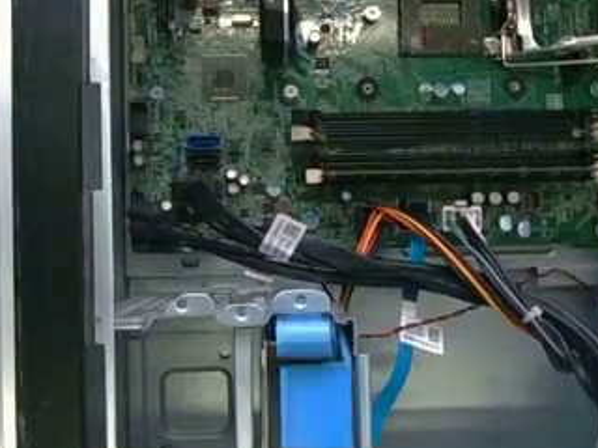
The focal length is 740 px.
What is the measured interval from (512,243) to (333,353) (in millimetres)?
179

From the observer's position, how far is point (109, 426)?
0.703 ft

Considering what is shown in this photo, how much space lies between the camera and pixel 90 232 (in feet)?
0.699

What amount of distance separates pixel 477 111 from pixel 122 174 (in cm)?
17.8

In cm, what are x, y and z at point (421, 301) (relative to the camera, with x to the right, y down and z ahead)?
(5.4, 3.4, 33.1)

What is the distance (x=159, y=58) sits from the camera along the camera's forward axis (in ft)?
1.205

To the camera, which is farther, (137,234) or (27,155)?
(137,234)

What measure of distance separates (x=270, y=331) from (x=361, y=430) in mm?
43

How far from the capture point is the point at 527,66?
371 mm

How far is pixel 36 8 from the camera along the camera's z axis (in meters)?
0.209

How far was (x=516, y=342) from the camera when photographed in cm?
39.3

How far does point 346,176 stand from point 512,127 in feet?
0.291

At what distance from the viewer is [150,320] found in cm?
22.7

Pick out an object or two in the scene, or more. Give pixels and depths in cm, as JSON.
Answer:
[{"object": "motherboard", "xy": [404, 40], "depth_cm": 37.3}, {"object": "disk", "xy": [311, 385], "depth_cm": 22.6}]

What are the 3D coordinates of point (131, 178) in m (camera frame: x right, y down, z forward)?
(-0.083, -0.023, 0.365)

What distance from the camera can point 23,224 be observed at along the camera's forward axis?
207mm

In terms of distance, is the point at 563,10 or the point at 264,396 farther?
the point at 563,10

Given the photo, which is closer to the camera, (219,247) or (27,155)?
(27,155)
